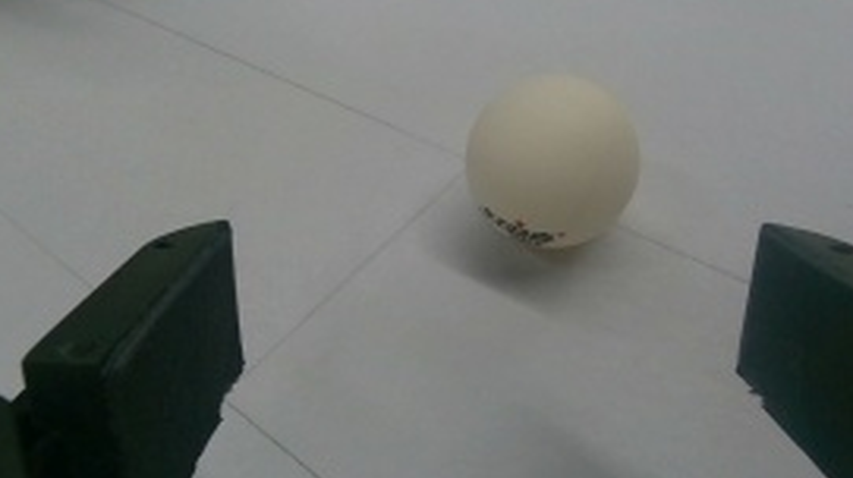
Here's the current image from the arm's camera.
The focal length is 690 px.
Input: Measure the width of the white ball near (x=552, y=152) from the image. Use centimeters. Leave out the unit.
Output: 4
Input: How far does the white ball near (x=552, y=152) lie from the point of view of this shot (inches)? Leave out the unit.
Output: 6
